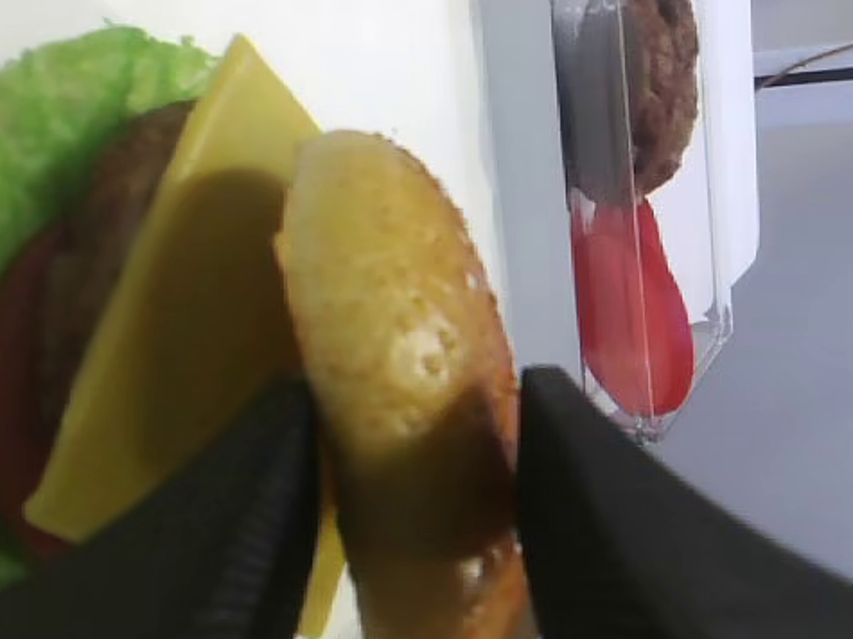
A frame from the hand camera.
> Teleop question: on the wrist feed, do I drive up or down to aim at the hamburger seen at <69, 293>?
It has to go up to point at the hamburger seen at <69, 293>.
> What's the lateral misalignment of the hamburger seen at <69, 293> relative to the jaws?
It's 4.8 cm to the left.
